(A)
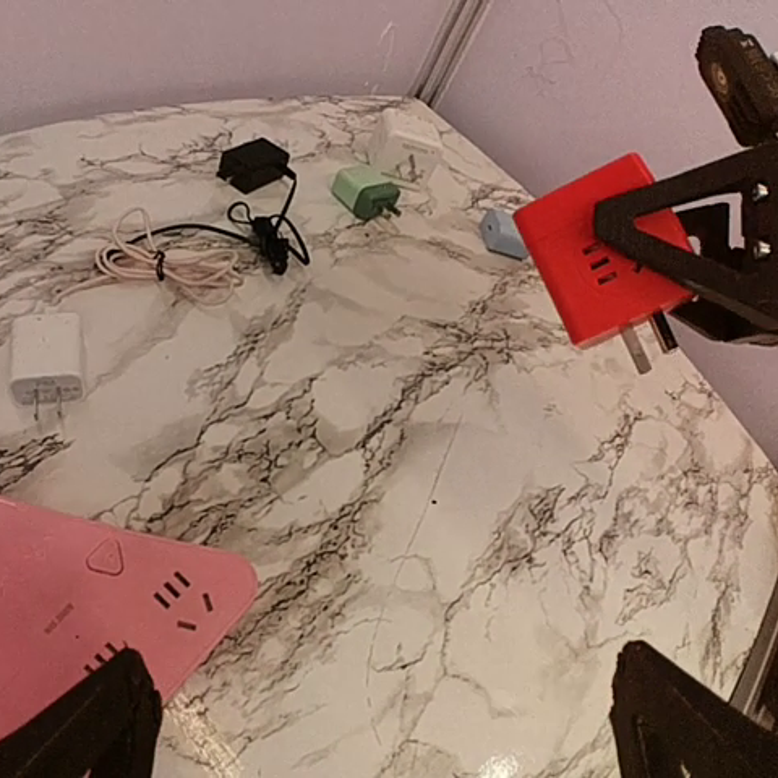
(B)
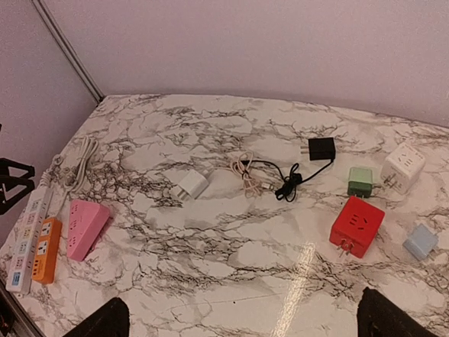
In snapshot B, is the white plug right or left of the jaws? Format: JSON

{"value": "right"}

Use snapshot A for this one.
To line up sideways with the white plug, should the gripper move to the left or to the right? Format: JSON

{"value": "left"}

